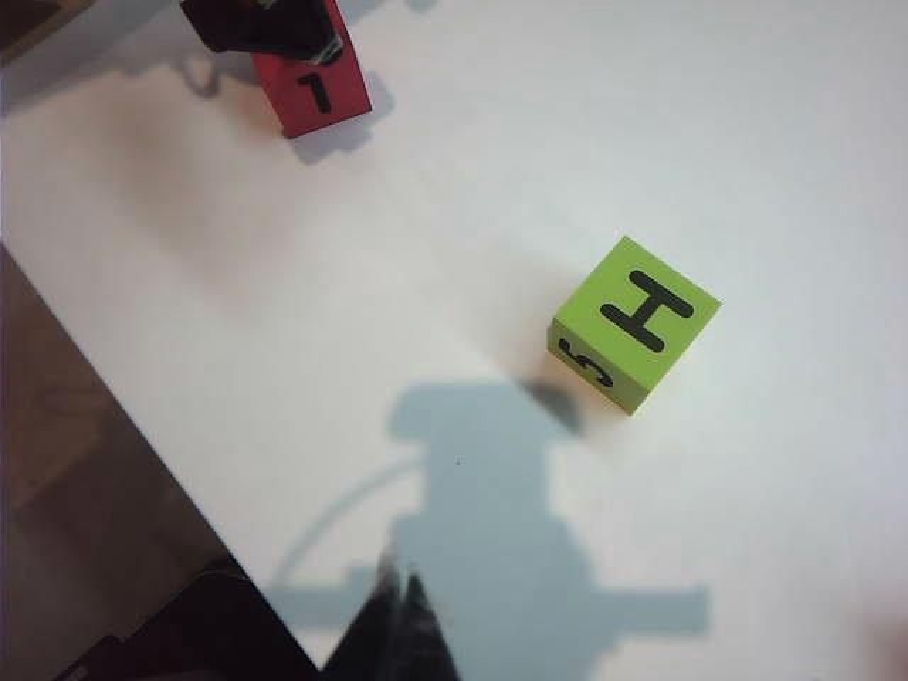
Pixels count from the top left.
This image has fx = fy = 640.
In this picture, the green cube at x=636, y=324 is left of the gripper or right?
right
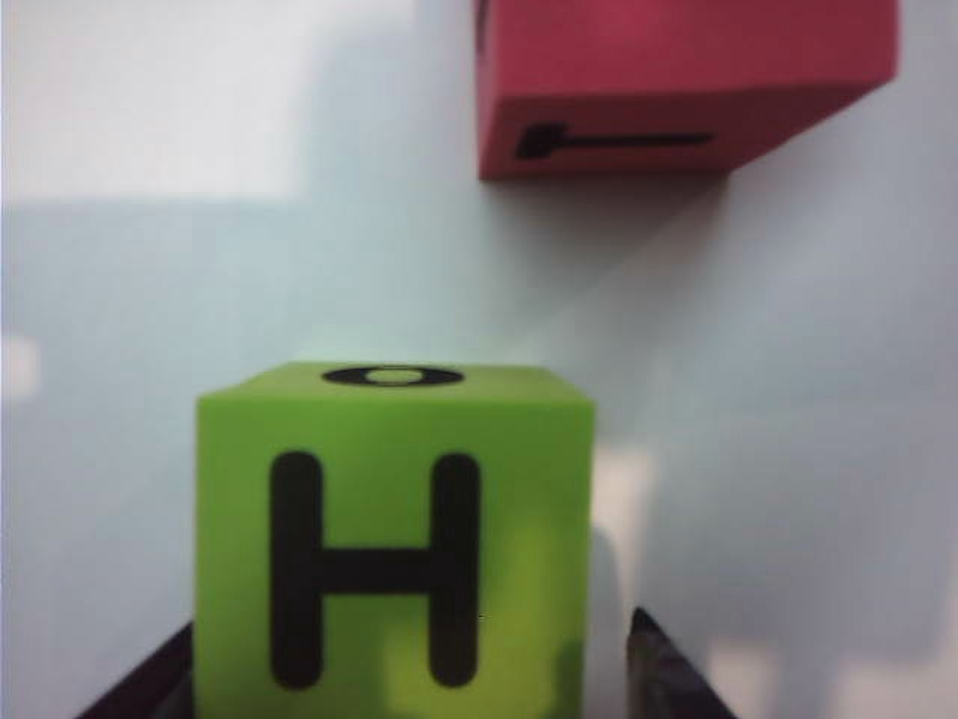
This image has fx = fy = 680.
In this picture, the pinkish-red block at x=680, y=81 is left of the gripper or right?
right
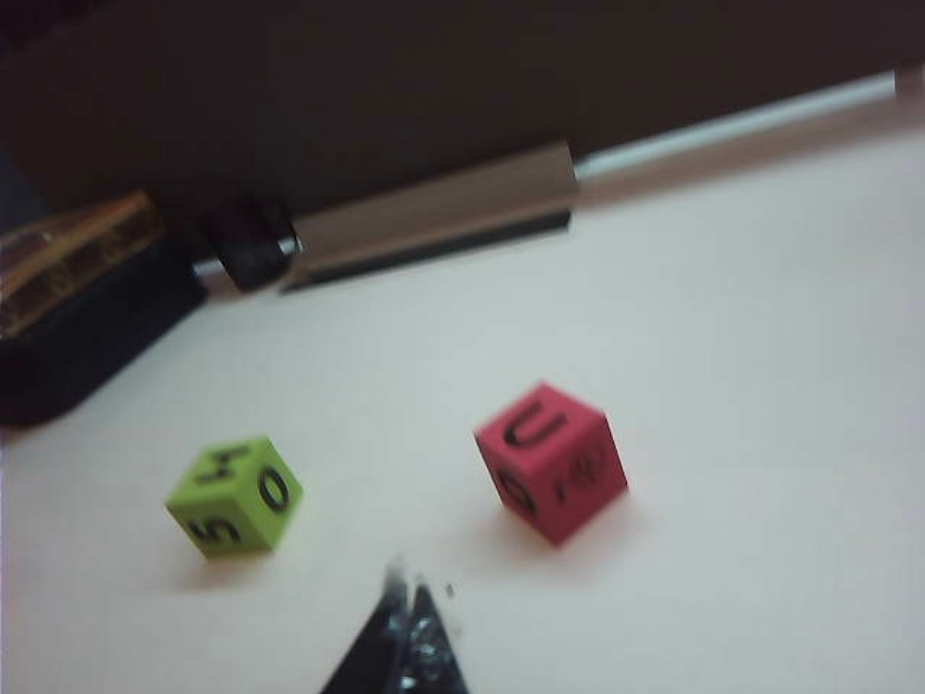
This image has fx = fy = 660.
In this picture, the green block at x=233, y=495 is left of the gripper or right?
left
